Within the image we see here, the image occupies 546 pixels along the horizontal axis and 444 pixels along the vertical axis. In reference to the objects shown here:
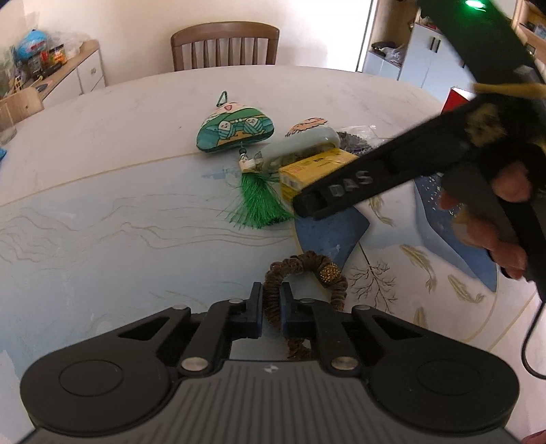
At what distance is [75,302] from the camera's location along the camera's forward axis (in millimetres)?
149

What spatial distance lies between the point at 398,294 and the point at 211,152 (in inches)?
8.94

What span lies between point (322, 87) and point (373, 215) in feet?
1.00

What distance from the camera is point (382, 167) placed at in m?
0.10

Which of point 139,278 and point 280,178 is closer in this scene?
point 139,278

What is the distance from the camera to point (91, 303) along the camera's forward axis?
151 millimetres

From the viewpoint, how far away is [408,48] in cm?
181.2

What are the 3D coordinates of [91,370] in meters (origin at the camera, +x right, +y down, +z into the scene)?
(-0.047, 0.038, 0.047)

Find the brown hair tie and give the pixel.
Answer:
(304,276)

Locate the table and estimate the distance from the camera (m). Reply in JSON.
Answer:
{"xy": [102, 218], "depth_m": 0.198}

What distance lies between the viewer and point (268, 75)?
0.43 metres

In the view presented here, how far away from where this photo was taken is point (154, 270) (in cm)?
17.5

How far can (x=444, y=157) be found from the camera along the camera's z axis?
8.7cm

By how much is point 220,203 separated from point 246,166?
4.3cm

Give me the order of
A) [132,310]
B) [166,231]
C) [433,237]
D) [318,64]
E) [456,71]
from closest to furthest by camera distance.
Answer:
[132,310] < [166,231] < [433,237] < [318,64] < [456,71]

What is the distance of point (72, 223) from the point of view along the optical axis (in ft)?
0.63

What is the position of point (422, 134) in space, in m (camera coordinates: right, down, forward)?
(0.064, -0.039, 0.088)

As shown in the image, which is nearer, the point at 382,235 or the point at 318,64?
the point at 382,235

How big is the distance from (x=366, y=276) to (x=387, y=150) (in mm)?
115
